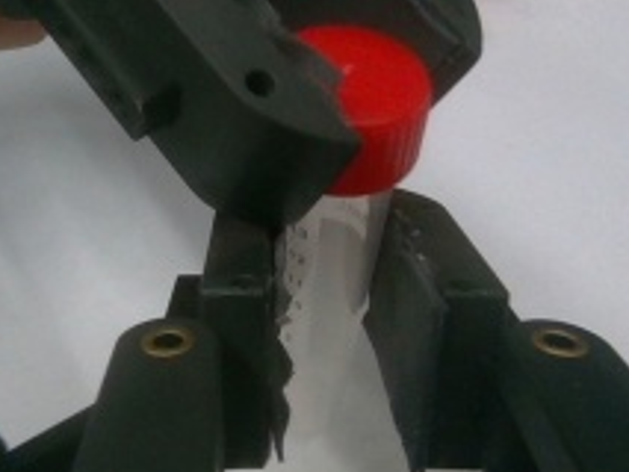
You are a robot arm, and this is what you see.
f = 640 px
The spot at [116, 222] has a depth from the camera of 258 mm.
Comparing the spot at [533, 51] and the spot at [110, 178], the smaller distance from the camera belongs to the spot at [110, 178].
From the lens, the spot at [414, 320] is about 82 mm away.
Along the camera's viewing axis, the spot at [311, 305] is 95 mm out.
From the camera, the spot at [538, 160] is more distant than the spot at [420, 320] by 205 mm.
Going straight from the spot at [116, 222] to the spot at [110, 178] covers 25 mm.
